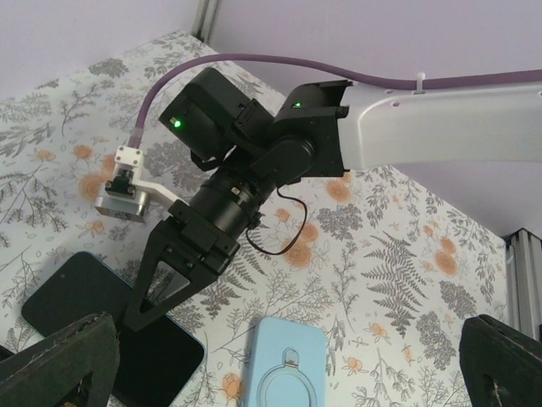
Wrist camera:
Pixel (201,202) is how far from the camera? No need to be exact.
about 32 centimeters
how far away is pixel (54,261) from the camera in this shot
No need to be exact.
about 34 centimeters
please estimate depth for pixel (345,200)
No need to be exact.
about 55 centimeters
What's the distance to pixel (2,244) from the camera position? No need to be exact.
about 34 centimeters
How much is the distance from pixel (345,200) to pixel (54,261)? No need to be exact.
about 38 centimeters
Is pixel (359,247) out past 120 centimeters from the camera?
no
